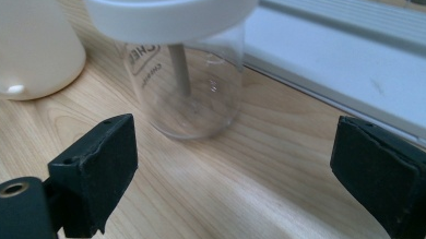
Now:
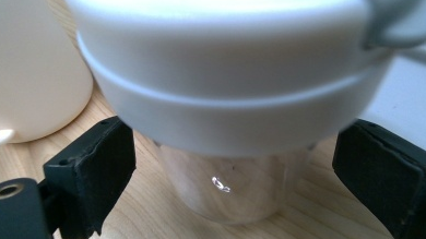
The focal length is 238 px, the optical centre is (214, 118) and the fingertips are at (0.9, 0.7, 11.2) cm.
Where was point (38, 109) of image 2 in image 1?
[43, 71]
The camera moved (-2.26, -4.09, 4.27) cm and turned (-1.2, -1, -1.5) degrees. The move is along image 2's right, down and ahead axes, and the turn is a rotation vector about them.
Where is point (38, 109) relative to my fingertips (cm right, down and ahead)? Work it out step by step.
Match in image 1: (43, 71)
Lens distortion: small
With the camera's turn undone = (43, 71) rotated by (1.2, 1, 1.5) degrees = (50, 62)
Parallax in y = 62 − 109 = -47 px
Pixels from centre = 62 − 118 = -56 px
Depth = (focal length × move down − pixels from centre × move ahead) / parallax = (238 × (-4.09) − (-56) × 4.27) / (-47) = (-973.42 − (-239.12)) / (-47) = -734.3 / (-47) = 15.6 cm
Right of the camera ≈ -11.7 cm
Down from the camera ≈ -0.6 cm
Offset = (right, down, depth) − fingertips = (-11.7, -0.6, 15.6) − (0.9, 0.7, 11.2) = (-12.6, -1.3, 4.4) cm
Between the fingers? no
